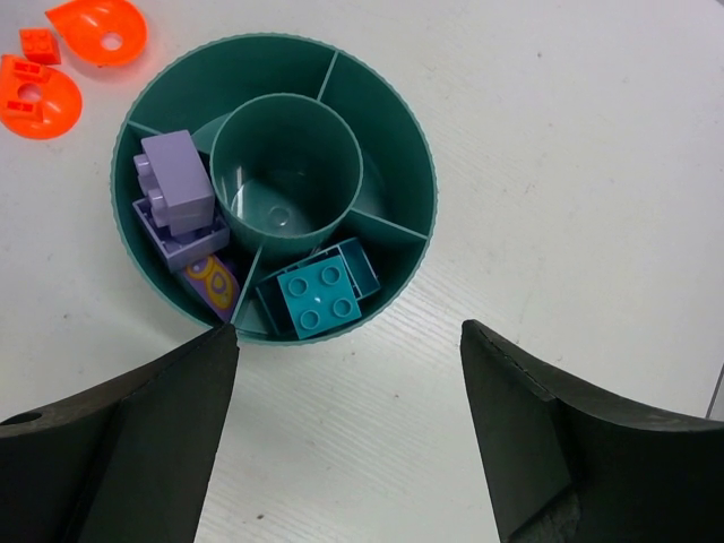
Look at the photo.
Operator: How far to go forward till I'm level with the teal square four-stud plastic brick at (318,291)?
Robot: about 46 mm
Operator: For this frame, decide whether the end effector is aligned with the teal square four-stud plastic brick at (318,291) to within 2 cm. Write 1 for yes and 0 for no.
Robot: 0
